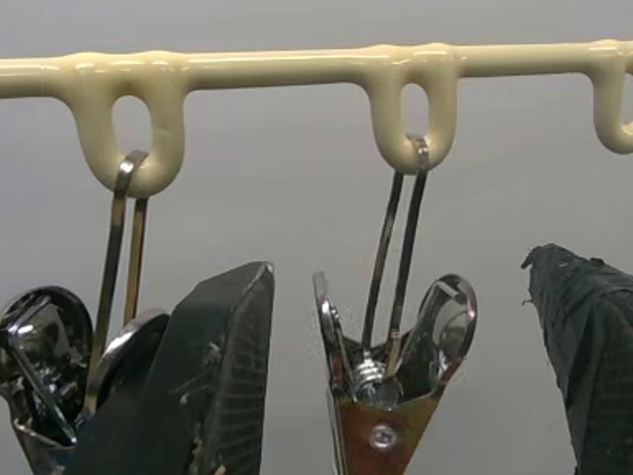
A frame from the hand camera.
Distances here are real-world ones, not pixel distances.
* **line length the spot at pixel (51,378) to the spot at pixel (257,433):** 6 cm
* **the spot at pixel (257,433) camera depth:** 8 cm
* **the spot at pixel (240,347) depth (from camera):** 8 cm
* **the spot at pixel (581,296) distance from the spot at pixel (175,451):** 5 cm
